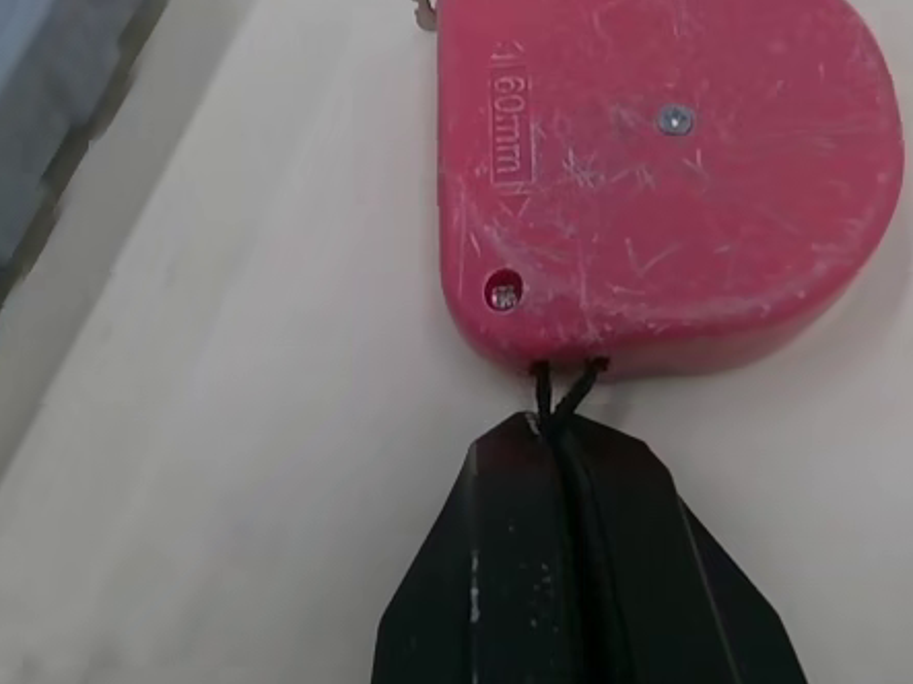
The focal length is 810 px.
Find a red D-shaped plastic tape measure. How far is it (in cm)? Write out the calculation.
Position in the image: (674, 159)
Edges: (439, 175), (902, 139)
Span in the image = √((902 − 439)² + (175 − 139)²) = 464 px
True span ≈ 5.6 cm
Depth = focal length × true span / span in the image = 810 × 5.6 / 464 = 9.8 cm
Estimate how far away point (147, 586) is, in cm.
10.4
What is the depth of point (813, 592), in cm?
9.6
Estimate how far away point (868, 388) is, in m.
0.103
